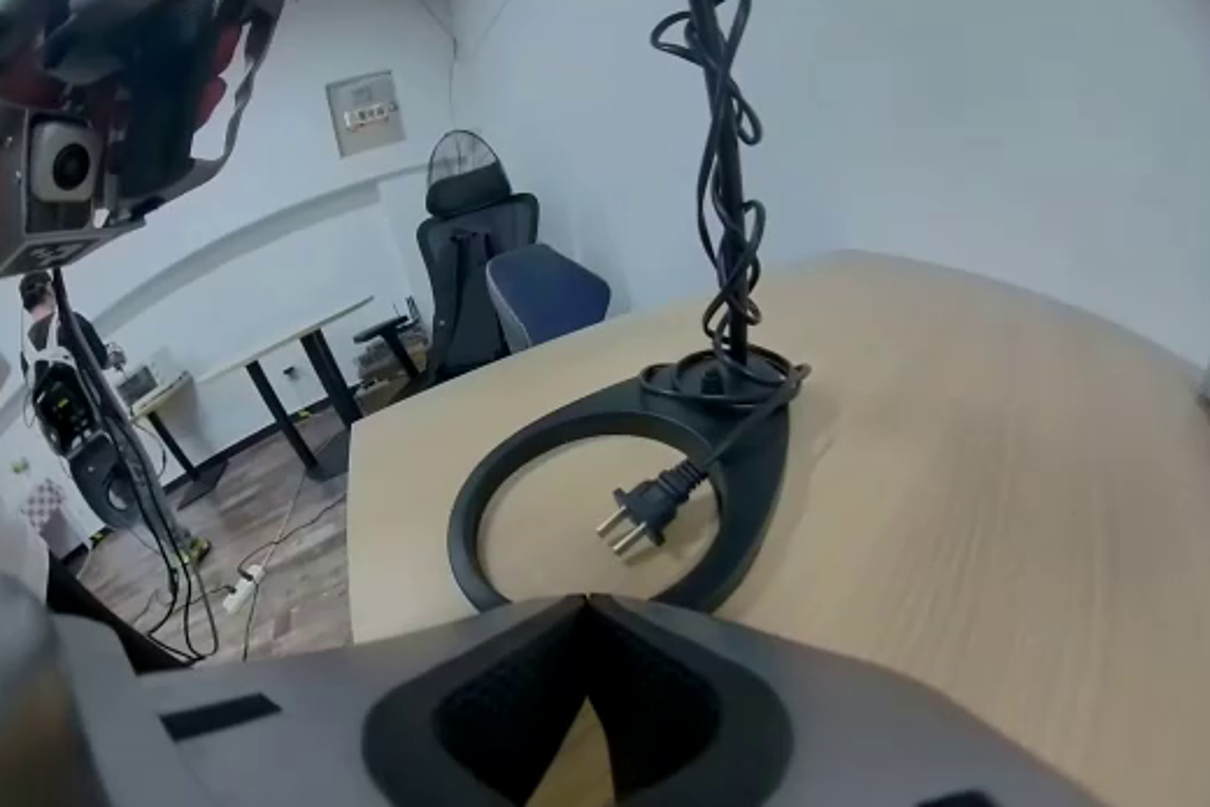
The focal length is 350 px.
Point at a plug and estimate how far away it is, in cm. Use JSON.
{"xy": [652, 503], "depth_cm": 14.1}
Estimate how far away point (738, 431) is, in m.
0.156
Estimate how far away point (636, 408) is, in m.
0.205
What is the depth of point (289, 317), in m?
1.981
